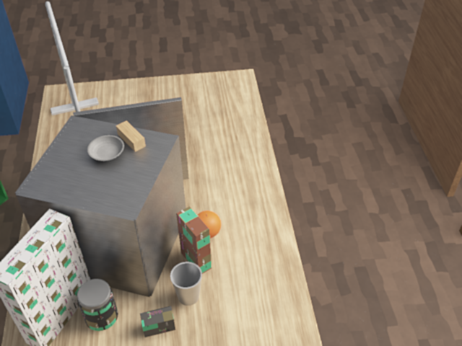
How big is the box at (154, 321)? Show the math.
Physical size ≈ 7.3 cm
Opposite edges: (142, 325), (173, 317)
Size in pixels = √((173 - 142)² + (325 - 317)²) = 32 px
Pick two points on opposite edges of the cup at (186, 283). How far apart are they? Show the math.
Physical size ≈ 10.7 cm
Opposite edges: (186, 262), (186, 305)
Size in pixels = 305 - 262 = 43 px
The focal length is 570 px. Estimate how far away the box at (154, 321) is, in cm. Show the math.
Distance from the camera = focal length · physical size / size in pixels = 570 · 7.3 / 32 = 130.0 cm
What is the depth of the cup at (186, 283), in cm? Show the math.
Distance from the camera = focal length · physical size / size in pixels = 570 · 10.7 / 43 = 141.8 cm
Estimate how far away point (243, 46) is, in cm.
365.9
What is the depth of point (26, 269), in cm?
117.9
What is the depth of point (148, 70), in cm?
349.2
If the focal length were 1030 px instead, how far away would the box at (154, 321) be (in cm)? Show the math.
Distance from the camera = focal length · physical size / size in pixels = 1030 · 7.3 / 32 = 235.0 cm
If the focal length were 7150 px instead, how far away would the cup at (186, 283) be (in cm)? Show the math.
Distance from the camera = focal length · physical size / size in pixels = 7150 · 10.7 / 43 = 1779.2 cm
